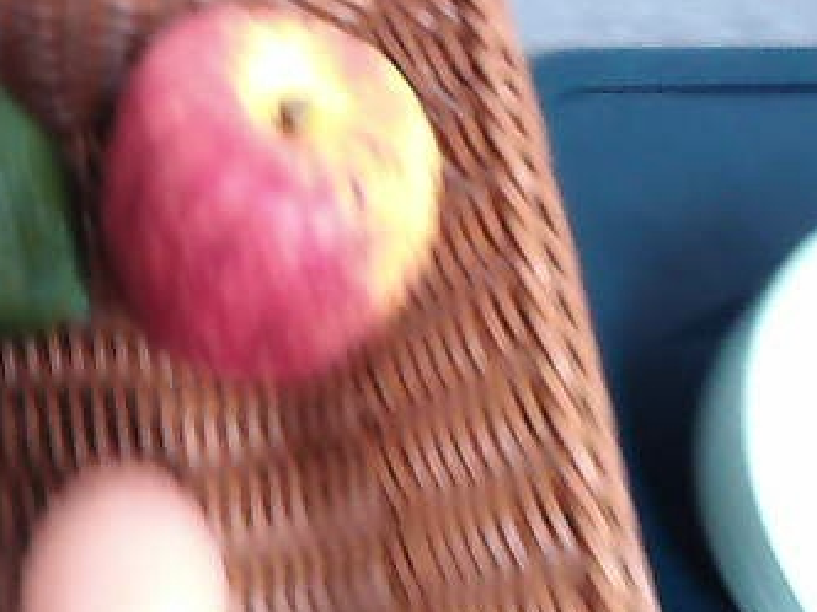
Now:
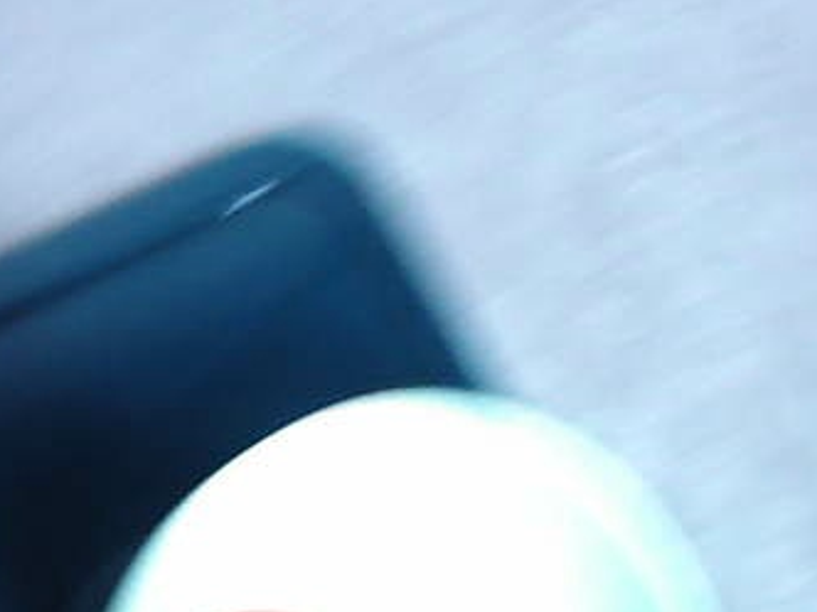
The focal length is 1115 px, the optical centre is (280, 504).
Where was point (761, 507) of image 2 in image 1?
out of view
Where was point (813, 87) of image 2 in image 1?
out of view
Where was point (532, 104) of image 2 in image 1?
out of view
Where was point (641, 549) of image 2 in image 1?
out of view
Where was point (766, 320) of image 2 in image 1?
out of view
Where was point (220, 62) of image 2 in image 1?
out of view
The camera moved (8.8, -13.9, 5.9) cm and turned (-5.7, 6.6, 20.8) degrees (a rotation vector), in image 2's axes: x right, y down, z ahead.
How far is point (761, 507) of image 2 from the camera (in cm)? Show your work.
Match in image 1: out of view, so can't triangulate
Depth by eye ≈ 34.2 cm
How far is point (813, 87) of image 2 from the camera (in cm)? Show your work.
Match in image 1: out of view, so can't triangulate
Depth by eye ≈ 38.5 cm
